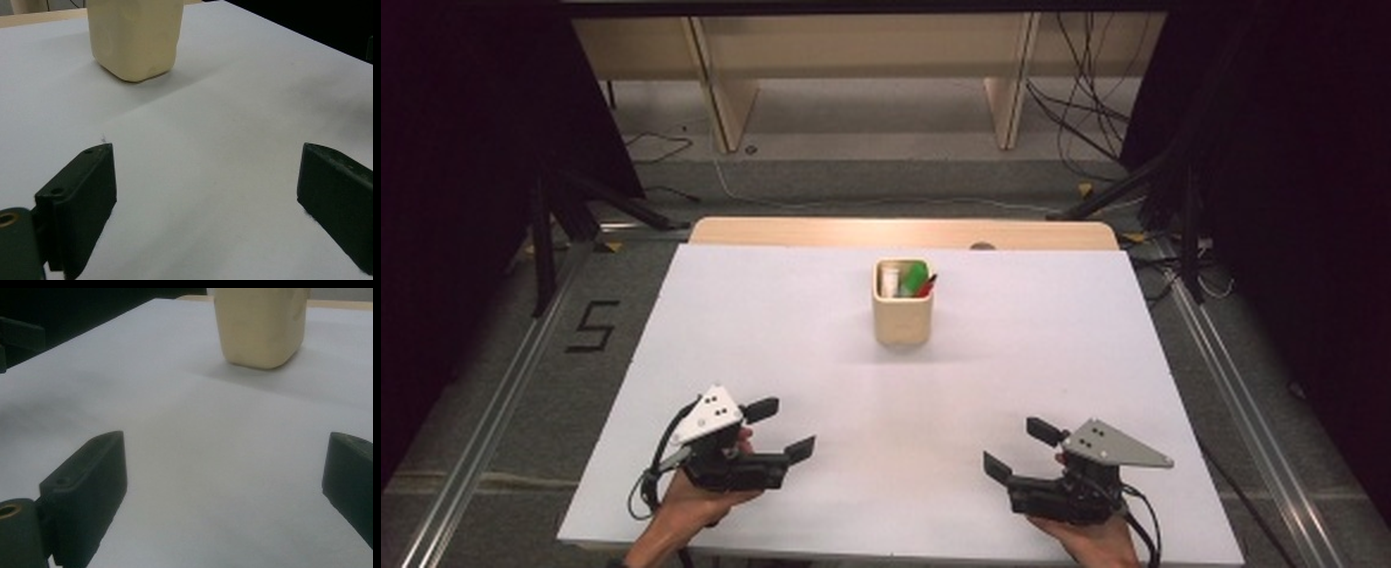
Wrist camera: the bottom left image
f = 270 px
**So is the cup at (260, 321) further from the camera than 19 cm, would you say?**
yes

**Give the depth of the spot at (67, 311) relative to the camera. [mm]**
609 mm

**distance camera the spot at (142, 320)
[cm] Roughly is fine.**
55 cm

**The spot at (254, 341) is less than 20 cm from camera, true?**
no

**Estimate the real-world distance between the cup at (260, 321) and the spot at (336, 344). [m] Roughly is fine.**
0.12 m

